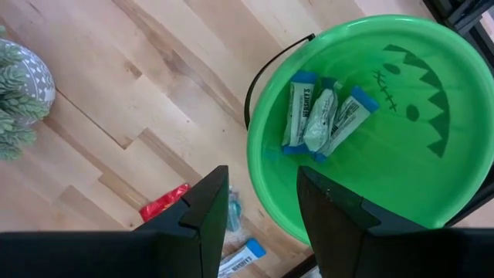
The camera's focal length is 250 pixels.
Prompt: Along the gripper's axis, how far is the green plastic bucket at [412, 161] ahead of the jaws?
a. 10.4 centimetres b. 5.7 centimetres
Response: a. 10.4 centimetres

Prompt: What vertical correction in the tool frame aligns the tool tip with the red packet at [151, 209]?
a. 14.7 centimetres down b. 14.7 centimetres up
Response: a. 14.7 centimetres down

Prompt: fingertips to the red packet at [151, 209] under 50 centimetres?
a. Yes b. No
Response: a. Yes

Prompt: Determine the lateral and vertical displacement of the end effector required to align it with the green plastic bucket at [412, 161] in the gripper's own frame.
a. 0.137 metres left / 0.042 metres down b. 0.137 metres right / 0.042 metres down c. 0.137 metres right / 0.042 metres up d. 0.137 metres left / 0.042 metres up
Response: b. 0.137 metres right / 0.042 metres down

